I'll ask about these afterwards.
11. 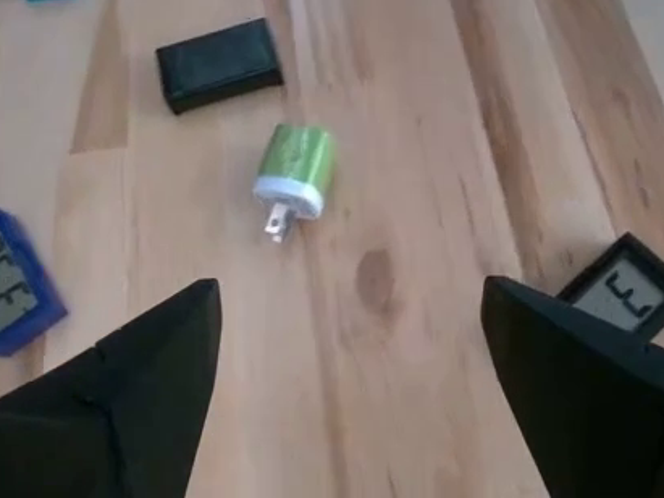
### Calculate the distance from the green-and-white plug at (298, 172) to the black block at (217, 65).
about 8.4 centimeters

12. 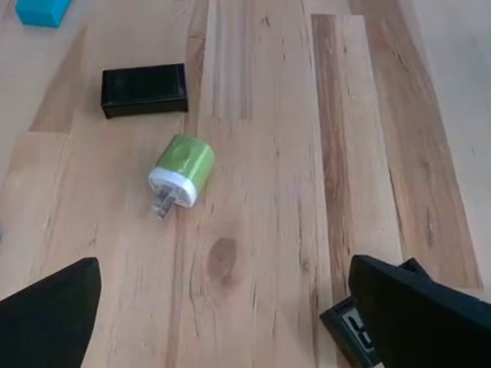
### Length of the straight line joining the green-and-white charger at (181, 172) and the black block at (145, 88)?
about 8.4 centimeters

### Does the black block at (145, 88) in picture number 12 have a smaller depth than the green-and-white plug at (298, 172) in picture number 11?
no

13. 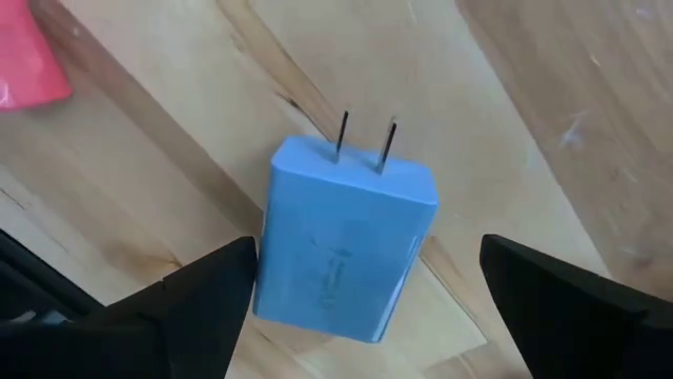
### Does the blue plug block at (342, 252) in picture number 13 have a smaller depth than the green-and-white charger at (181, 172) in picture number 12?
yes

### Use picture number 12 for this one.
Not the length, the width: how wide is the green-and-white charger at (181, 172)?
about 3.2 centimeters

